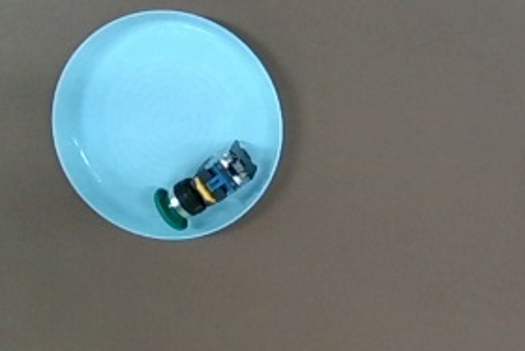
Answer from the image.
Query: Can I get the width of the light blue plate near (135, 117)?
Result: Approximately 18.8 centimetres.
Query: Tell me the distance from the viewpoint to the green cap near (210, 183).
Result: 57.4 centimetres, roughly.
